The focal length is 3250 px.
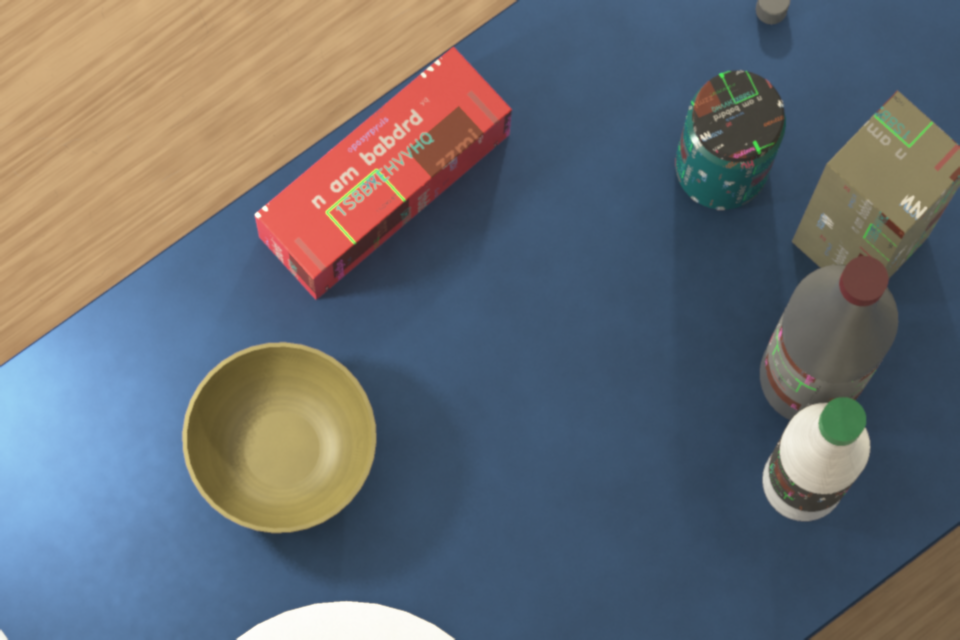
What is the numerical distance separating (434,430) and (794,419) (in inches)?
11.31

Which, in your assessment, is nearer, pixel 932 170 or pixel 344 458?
pixel 932 170

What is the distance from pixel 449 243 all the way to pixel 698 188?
0.624 ft

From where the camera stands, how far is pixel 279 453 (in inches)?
93.80

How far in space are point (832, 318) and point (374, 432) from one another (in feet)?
1.186

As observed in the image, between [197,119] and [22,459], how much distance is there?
776 millimetres

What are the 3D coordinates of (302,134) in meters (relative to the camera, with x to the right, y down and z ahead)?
(-0.169, -0.177, 3.096)

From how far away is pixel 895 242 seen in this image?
2241 millimetres

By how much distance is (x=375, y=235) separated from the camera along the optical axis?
2384 mm

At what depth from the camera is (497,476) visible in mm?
2386

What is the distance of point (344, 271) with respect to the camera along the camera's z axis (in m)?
2.405

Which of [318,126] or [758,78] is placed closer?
[758,78]

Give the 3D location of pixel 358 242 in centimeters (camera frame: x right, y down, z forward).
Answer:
(-8.8, -5.6, 236.1)

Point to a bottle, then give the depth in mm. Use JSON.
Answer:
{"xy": [817, 459], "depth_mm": 2221}

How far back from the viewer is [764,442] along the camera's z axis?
239.5cm

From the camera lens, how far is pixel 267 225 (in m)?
2.356

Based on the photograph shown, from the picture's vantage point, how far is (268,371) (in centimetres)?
237.7
